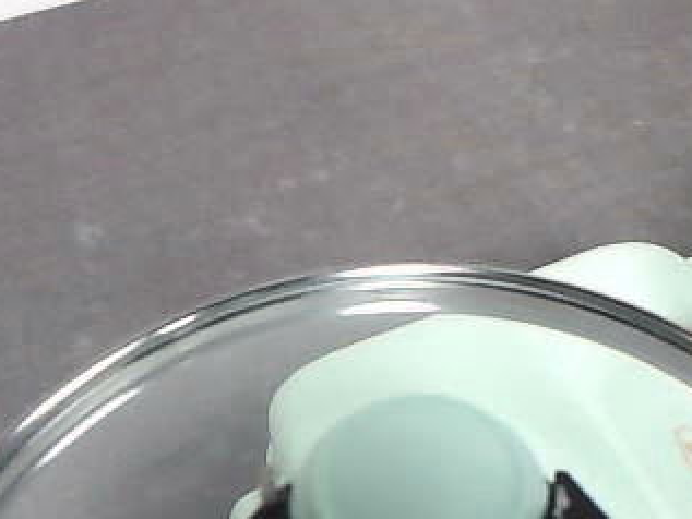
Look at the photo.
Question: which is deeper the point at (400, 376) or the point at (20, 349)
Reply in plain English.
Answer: Comparing the point at (400, 376) with the point at (20, 349), the object at greater depth is the point at (20, 349).

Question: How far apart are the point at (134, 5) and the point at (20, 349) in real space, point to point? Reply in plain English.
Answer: The point at (134, 5) and the point at (20, 349) sit about 10.3 inches from each other.

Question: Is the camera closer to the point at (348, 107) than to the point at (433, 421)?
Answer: no

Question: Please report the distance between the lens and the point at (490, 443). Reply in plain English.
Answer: The depth of the point at (490, 443) is 4.1 inches.

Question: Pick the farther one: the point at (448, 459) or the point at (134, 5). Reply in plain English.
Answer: Of the point at (448, 459) and the point at (134, 5), the one with the larger depth is the point at (134, 5).

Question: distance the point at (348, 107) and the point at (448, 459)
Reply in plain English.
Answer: The point at (448, 459) lies at a distance from the point at (348, 107) of about 18.2 inches.

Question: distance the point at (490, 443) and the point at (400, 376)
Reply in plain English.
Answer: The 3D distance between the point at (490, 443) and the point at (400, 376) comes to 3.1 inches.

